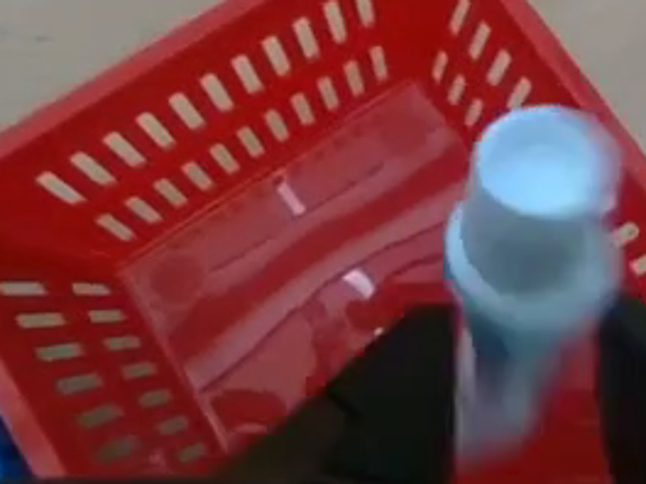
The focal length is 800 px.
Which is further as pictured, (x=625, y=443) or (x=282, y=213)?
(x=282, y=213)

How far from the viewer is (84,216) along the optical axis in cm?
17.6

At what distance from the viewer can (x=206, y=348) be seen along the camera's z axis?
19.3 centimetres

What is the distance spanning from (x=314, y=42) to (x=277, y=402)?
82 mm

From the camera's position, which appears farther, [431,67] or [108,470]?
[431,67]

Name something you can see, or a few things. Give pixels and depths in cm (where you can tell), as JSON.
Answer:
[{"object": "small white tube", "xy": [532, 282]}, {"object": "red tray", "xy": [150, 231], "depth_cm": 19.2}]

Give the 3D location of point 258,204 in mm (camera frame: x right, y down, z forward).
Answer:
(-15, -9, 196)

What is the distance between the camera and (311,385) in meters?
0.19

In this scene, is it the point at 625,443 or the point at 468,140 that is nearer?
the point at 625,443

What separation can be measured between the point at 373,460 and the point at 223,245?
0.14 metres

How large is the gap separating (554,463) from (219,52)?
0.12 meters

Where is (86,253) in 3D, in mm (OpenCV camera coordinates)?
(-51, 2, 185)

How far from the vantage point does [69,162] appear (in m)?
0.16

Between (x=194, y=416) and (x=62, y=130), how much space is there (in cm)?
7.3

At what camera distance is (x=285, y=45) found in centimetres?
16.0

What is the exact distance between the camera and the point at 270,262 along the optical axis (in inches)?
7.65

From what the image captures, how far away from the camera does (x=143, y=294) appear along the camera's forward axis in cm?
19.6

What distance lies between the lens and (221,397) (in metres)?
0.19
